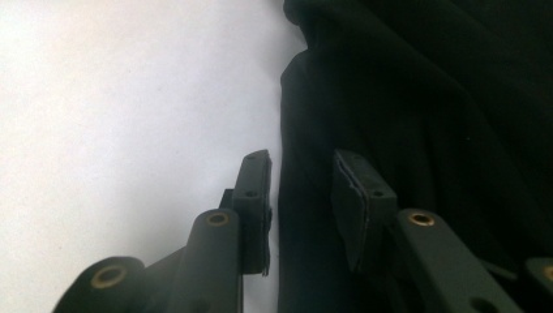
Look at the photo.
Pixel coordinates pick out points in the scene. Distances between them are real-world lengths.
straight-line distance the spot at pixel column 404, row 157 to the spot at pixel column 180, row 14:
14.4 cm.
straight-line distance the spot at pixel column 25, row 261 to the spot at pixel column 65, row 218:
1.8 cm.
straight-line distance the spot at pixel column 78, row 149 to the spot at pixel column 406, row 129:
13.9 cm.
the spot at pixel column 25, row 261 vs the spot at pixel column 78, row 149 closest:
The spot at pixel column 25, row 261.
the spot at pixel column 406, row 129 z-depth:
11.5 cm.
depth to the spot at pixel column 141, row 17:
16.1 cm.
